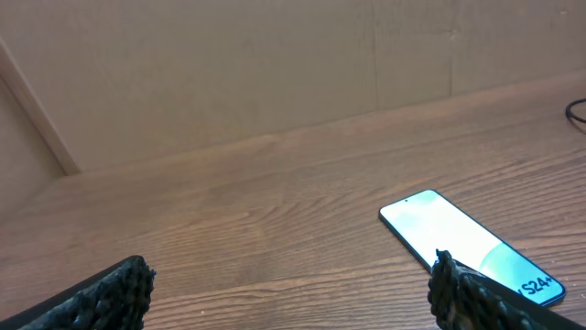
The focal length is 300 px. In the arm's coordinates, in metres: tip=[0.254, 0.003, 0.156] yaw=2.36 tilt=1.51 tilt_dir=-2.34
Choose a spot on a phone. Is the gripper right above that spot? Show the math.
Phone: pixel (430, 225)
Going straight down, the gripper lands: below the picture
Gap right in the picture ≈ 0.115 m
Gap up in the picture ≈ 0.172 m
Picture right, in the arm's axes = (cos(yaw), sin(yaw)) = (cos(2.36), sin(2.36)) = (-0.710, 0.704)
Picture up, in the arm's axes = (-sin(yaw), cos(yaw)) = (-0.704, -0.710)
Move = gap right · picture right + gap up · picture up = 0.115 · (-0.710, 0.704) + 0.172 · (-0.704, -0.710) = (-0.203, -0.041) m
Goal = tip + move = (0.254, 0.003) + (-0.203, -0.041) = (0.051, -0.038) m
Distance to move = √((-0.203)² + (-0.041)²) = 0.207 m
Lined up (within 0.02 m)? 0.207 ≥ 0.02, so no
